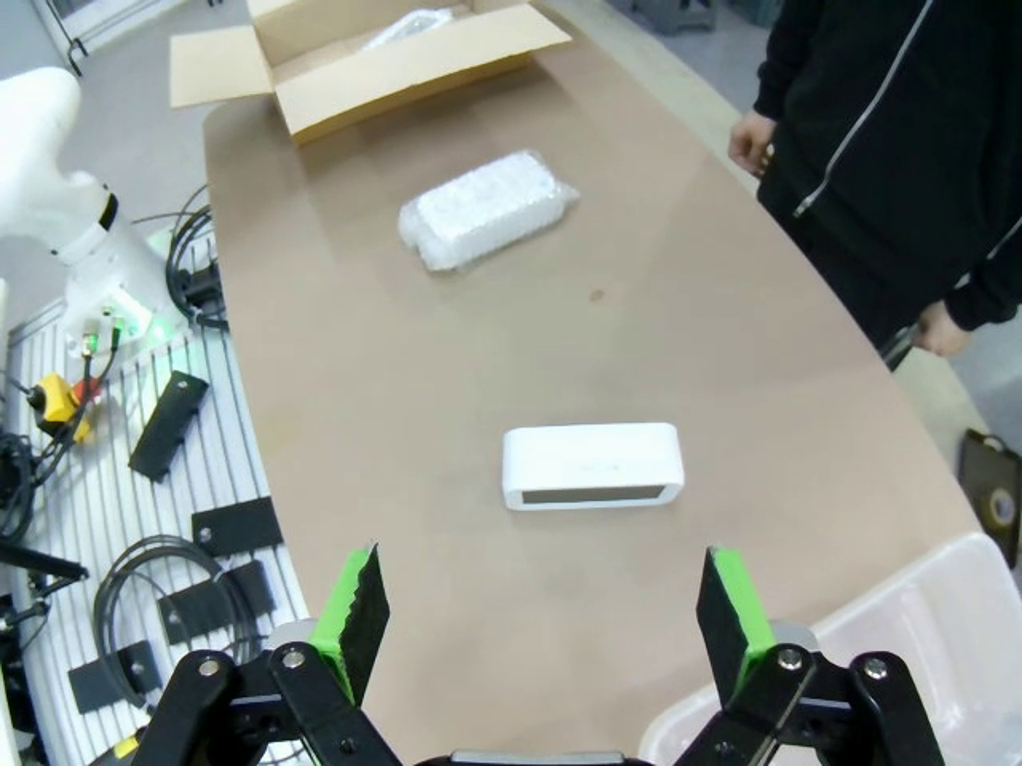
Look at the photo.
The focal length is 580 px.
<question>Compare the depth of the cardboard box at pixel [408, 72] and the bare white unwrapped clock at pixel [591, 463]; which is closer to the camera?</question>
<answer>bare white unwrapped clock</answer>
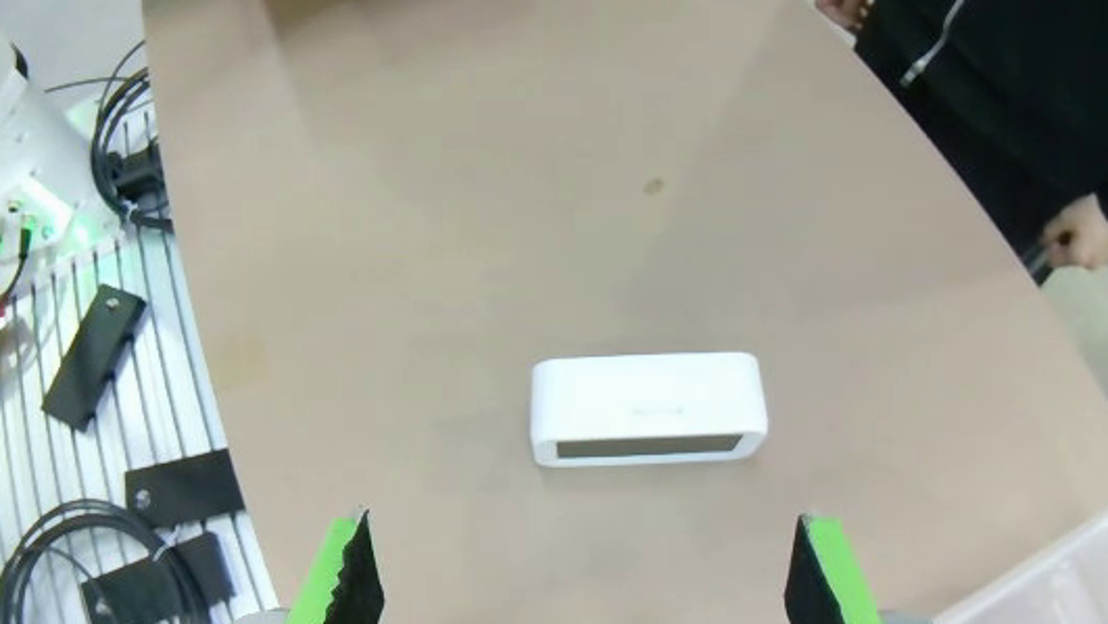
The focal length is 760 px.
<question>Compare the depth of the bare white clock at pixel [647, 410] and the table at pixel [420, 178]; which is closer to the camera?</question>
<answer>bare white clock</answer>
